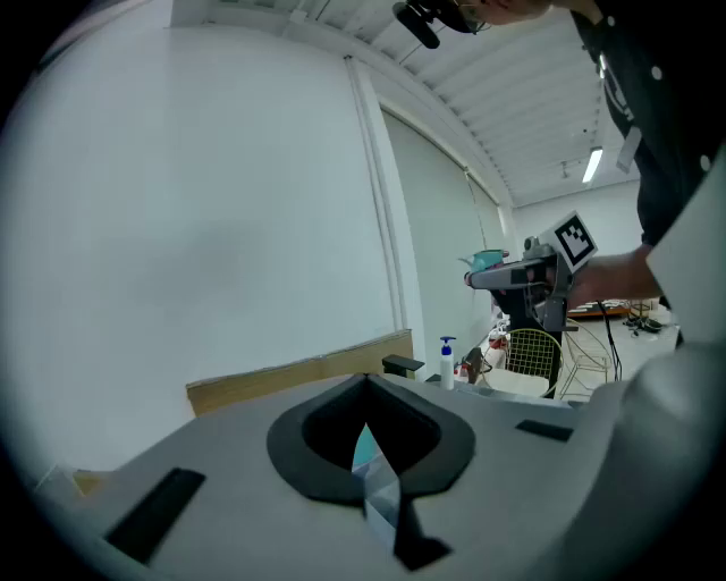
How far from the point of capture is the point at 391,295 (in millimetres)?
566

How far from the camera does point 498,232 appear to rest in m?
2.432

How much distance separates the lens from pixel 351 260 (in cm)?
49.4

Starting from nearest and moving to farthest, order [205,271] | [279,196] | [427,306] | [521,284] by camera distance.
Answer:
1. [521,284]
2. [205,271]
3. [279,196]
4. [427,306]

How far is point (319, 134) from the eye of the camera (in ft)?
1.510

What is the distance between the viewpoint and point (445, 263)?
111.3cm

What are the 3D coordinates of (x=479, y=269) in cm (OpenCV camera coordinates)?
(16.8, -2.9, 22.0)

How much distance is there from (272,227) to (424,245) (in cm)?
85.8

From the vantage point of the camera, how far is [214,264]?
0.295 m

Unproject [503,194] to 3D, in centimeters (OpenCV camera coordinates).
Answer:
(278.1, -189.7, 259.1)

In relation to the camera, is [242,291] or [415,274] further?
[415,274]

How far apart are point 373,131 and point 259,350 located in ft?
2.948

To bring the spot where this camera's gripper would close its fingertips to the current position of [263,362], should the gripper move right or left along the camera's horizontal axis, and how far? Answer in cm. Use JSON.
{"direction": "left", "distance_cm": 23.2}

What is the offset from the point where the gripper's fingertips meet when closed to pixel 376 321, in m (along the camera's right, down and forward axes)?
(0.031, 0.047, 0.415)

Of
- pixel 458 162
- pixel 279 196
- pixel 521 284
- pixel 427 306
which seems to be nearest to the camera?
pixel 521 284

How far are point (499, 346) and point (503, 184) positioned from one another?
292.3 centimetres

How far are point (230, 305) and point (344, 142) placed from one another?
0.654 m

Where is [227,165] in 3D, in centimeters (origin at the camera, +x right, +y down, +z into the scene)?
(-34.1, -31.2, 30.3)

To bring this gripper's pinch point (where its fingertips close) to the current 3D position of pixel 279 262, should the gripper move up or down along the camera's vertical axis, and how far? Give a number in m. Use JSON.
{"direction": "up", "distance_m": 0.117}

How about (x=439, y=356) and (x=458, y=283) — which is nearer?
(x=439, y=356)

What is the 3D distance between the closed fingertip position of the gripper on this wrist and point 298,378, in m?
0.339

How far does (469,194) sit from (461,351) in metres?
1.755

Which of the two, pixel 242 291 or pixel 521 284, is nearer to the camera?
pixel 521 284

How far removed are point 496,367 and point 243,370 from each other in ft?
5.947

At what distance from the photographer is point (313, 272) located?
426mm

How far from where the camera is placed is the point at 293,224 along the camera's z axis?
403mm

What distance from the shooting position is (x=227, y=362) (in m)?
0.292
